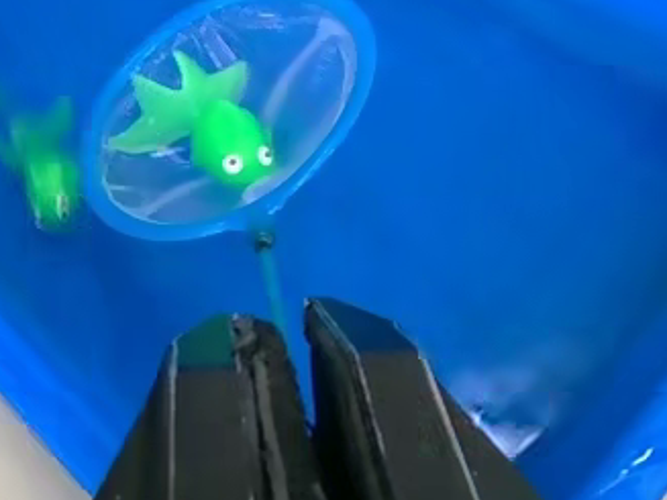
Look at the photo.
The depth of the green toy fish at pixel [204, 131] is 18.7 centimetres.
As for the spot at [437, 3] and the spot at [172, 60], the farther away is the spot at [437, 3].
Measured from the camera, the farther of the spot at [231, 443] and the spot at [237, 72] is the spot at [237, 72].
The camera's distance to the spot at [141, 223] comes out to 18.5 centimetres.
Seen from the camera, the spot at [459, 31] lies at a depth of 24.8 centimetres.
The straight-line distance between the spot at [231, 443] and the green toy fish at pixel [204, 131] is 13.1 centimetres.
Seen from the camera, the spot at [207, 23] lies at a depth of 18.8 centimetres.
Measured point to point, the spot at [237, 72] and the spot at [172, 60] are 1.5 centimetres apart.
